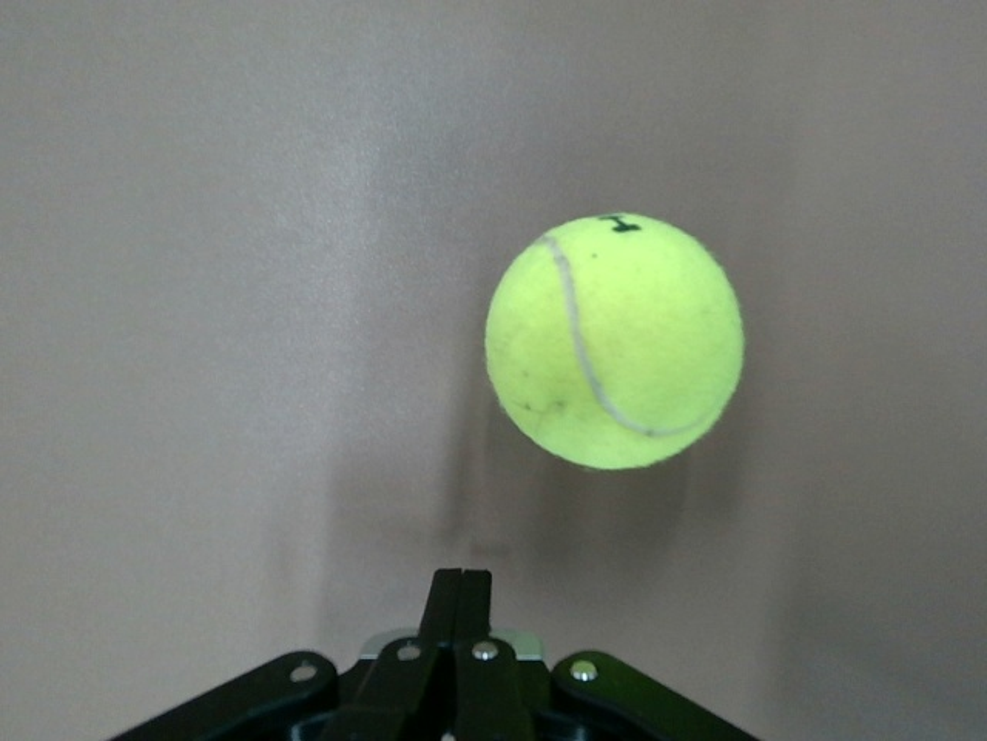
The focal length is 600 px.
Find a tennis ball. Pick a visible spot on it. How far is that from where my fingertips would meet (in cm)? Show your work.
Where the fingertips would meet: pixel (460, 603), depth ≈ 16.4 cm
Tennis ball: pixel (614, 343), depth ≈ 11.0 cm
Ahead = object depth − fingertip depth = 11.0 − 16.4 = -5.4 cm
Right of the fingertips ≈ 3.2 cm
Down from the fingertips ≈ -6.8 cm
Distance = √(ahead² + right² + down²) = √((-5.4)² + 3.2² + (-6.8)²) = 9.3 cm
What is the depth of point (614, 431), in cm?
11.7
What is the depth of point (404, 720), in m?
0.094
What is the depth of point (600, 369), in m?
0.111
